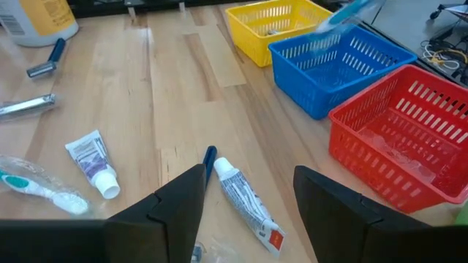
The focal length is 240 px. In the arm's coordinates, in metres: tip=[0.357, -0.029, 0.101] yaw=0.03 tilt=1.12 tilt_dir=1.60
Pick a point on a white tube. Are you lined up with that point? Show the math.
White tube: pixel (245, 197)
Where the gripper would land if lowered vertically: (246, 253)
Error right in the picture ≈ 0.000 m
Error up in the picture ≈ 0.038 m
Picture right, in the arm's axes = (cos(yaw), sin(yaw)) = (cos(0.03), sin(0.03)) = (1.000, 0.030)
Picture up, in the arm's axes = (-sin(yaw), cos(yaw)) = (-0.030, 1.000)
Move = error right × picture right + error up × picture up = 0.000 × (1.000, 0.030) + 0.038 × (-0.030, 1.000) = (-0.001, 0.038) m
New position = tip + move = (0.357, -0.029) + (-0.001, 0.038) = (0.356, 0.009) m
Length of the move = √((-0.001)² + 0.038²) = 0.038 m
Lined up (within 0.02 m)? 0.038 ≥ 0.02, so no
